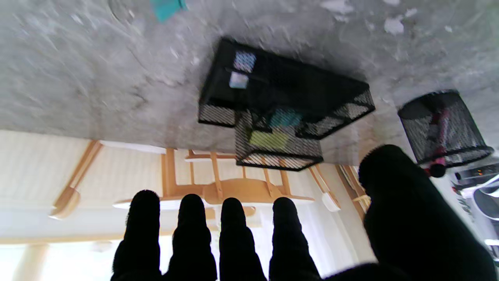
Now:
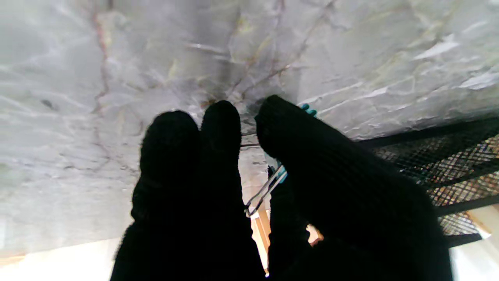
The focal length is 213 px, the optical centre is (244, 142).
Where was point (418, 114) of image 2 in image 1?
[301, 33]
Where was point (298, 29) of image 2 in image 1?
out of view
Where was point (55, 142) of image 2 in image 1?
out of view
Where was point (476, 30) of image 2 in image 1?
out of view
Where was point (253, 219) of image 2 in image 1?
[159, 155]
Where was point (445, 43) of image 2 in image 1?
out of view
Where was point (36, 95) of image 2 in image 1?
out of view
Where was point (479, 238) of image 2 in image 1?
[323, 163]
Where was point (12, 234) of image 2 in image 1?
out of view
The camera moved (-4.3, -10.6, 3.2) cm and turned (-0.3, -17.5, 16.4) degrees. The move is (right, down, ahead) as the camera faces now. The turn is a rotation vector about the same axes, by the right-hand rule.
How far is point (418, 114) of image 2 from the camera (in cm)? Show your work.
In image 1: (301, 33)
Lens distortion: small
Without the rotation = (301, 33) rotated by (0.3, 17.5, -16.4) degrees = (339, -4)
Disparity in y = -4 - 114 = -118 px
Pixels from centre = -4 - 142 = -146 px
Depth = (focal length * move down - pixels from centre * move ahead) / disparity = (213 * (-10.6) - (-146) * 3.2) / (-118) = (-2257.8 - (-467.2)) / (-118) = -1790.6 / (-118) = 15.2 cm
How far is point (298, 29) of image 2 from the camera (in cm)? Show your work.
In image 1: out of view, so can't triangulate
Estimated depth ≈ 7.1 cm
